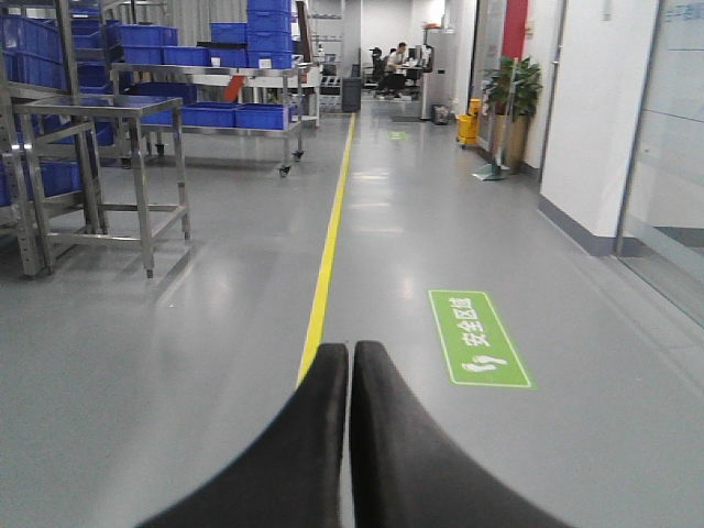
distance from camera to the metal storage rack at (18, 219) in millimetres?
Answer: About 2393 mm
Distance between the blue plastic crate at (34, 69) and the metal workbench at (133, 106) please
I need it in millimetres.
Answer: About 519 mm
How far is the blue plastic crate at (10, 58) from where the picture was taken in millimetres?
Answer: About 2295 mm
